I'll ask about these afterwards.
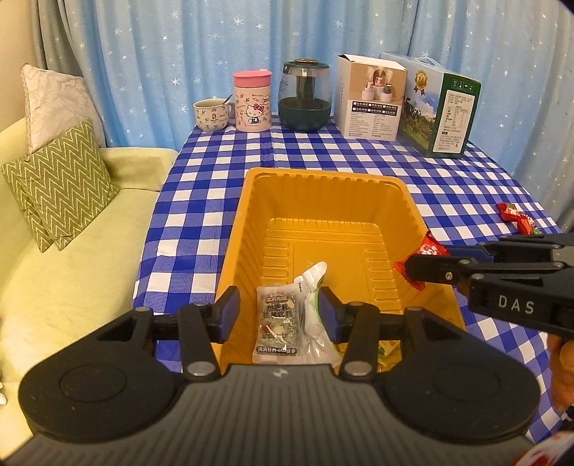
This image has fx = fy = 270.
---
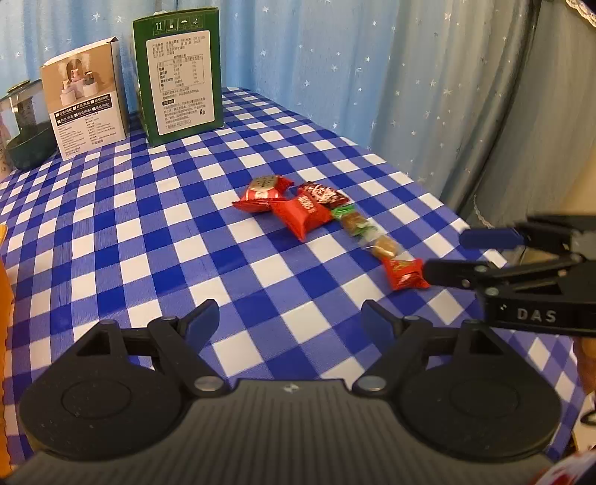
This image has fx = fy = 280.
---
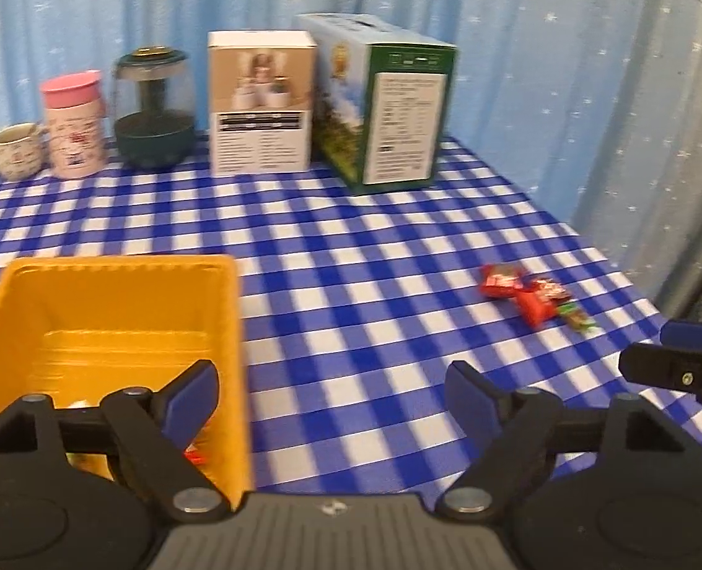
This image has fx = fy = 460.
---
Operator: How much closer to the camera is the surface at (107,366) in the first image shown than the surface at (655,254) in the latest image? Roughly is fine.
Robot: 41 inches
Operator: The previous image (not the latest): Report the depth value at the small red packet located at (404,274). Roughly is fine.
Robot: about 8 inches
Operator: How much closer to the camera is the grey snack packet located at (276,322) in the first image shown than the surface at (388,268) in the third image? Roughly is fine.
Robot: 10 inches
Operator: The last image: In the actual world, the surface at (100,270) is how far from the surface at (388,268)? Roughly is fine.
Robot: about 11 inches
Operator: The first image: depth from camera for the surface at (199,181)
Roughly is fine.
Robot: about 17 inches
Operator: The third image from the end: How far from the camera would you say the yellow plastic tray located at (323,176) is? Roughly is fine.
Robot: about 13 inches
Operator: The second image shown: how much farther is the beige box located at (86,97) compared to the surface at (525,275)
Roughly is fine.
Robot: about 8 inches
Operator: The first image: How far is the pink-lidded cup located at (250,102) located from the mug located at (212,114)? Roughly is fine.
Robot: about 4 inches
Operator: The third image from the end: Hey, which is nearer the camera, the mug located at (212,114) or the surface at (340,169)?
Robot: the surface at (340,169)
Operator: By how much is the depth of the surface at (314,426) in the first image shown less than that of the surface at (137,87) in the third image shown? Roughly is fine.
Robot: 20 inches
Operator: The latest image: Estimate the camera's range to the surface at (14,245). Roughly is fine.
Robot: about 17 inches
